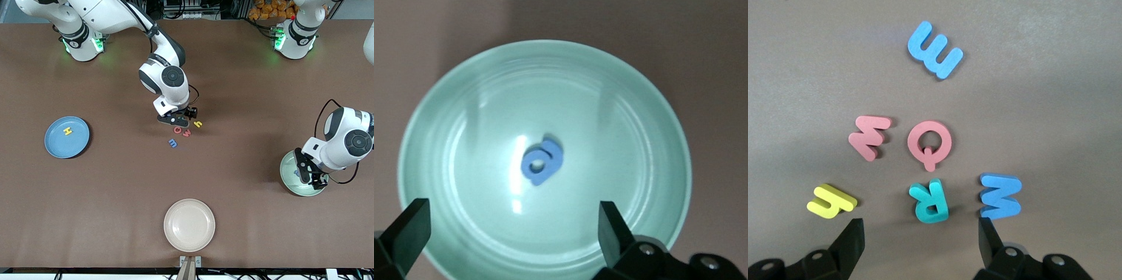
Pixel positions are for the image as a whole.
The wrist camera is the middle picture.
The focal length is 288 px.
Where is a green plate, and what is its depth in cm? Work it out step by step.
Position in the image: (479, 112)
Endpoints: (398, 160), (690, 160)
Span in the image = 690 − 398 = 292 px
True span ≈ 19.5 cm
Distance from the camera = focal length × true span / span in the image = 288 × 19.5 / 292 = 19.2 cm
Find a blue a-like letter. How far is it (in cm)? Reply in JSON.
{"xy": [542, 163], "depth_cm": 21.4}
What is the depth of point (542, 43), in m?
0.178
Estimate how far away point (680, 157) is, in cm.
19.1
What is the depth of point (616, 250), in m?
0.118
